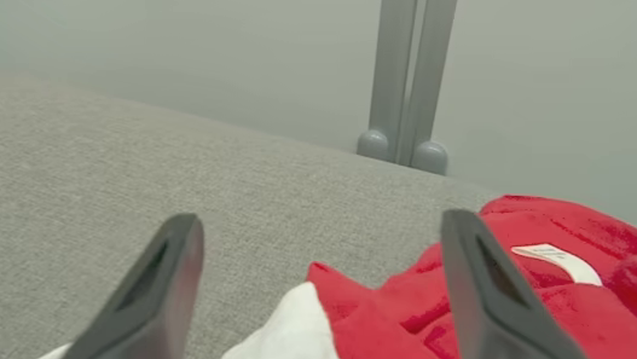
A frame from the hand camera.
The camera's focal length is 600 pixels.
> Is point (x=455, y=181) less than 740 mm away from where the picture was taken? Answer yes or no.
yes
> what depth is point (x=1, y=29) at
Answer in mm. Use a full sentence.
In this image, the depth of point (x=1, y=29) is roughly 861 mm.
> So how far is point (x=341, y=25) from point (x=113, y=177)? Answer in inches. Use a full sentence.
The straight-line distance between point (x=341, y=25) and point (x=113, y=177) is 15.2 in.
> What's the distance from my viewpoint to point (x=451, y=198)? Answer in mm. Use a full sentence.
Point (x=451, y=198) is at a depth of 374 mm.
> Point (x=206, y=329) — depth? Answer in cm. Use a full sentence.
Point (x=206, y=329) sits 25.0 cm from the camera.
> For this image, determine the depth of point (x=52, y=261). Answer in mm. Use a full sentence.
The camera is separated from point (x=52, y=261) by 282 mm.
